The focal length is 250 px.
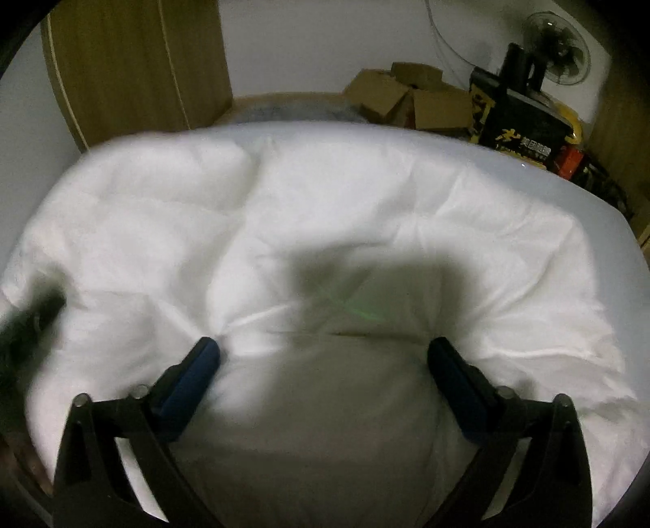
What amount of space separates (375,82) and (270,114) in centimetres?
58.3

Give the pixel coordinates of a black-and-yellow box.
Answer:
[516,122]

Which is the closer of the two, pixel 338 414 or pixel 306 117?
pixel 338 414

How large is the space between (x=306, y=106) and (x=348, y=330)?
143.2 centimetres

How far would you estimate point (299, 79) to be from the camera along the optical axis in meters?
1.213

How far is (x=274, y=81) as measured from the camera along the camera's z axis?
4.025ft

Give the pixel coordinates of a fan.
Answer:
(557, 49)

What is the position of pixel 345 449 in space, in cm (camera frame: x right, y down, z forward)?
(0.9, 6.3, 7.0)

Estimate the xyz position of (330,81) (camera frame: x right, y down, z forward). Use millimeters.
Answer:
(68, -1164, 1206)

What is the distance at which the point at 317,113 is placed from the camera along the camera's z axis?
1.115 meters

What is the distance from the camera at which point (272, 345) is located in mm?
109

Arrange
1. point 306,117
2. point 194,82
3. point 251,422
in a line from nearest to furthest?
point 251,422 < point 194,82 < point 306,117

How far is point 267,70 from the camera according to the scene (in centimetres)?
116.2

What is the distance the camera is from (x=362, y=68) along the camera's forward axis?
3.610 ft

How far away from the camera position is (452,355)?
0.089 m

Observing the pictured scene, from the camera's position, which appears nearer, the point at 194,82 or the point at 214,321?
the point at 214,321

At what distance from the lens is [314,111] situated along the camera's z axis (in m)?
1.136

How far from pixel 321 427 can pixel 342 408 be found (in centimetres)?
1.1

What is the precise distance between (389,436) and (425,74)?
4.718 feet
